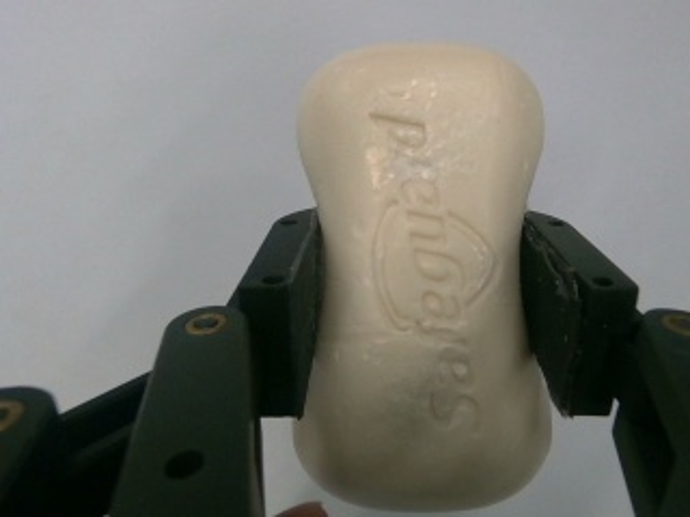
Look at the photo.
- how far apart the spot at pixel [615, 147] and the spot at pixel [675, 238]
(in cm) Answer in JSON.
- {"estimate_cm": 4.2}
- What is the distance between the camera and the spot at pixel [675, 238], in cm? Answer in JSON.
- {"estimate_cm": 16.6}
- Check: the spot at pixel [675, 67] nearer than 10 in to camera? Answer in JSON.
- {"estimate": true}
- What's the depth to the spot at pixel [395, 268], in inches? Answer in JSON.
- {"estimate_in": 3.1}
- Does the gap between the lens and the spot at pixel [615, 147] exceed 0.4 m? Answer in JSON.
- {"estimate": false}
